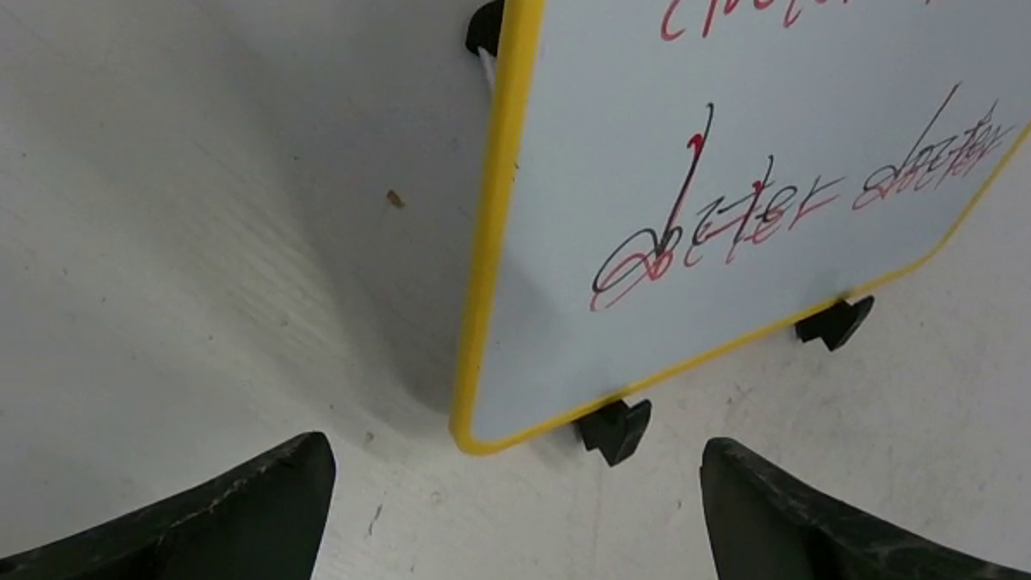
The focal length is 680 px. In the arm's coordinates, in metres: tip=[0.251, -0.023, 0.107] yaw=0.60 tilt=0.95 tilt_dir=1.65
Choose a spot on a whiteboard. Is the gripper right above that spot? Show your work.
Whiteboard: at (735, 145)
Where the gripper would land: (360, 400)
Gap right in the image ≈ 0.075 m
Gap up in the image ≈ 0.076 m
Image right, in the arm's axes = (cos(yaw), sin(yaw)) = (cos(0.60), sin(0.60)) = (0.825, 0.565)
Image up, in the arm's axes = (-sin(yaw), cos(yaw)) = (-0.565, 0.825)
Move = gap right × image right + gap up × image up = 0.075 × (0.825, 0.565) + 0.076 × (-0.565, 0.825) = (0.019, 0.105) m
Target = tip + move = (0.251, -0.023) + (0.019, 0.105) = (0.270, 0.082) m
Length of the move = √(0.019² + 0.105²) = 0.107 m
Lined up (within 0.02 m)? 0.107 ≥ 0.02, so no
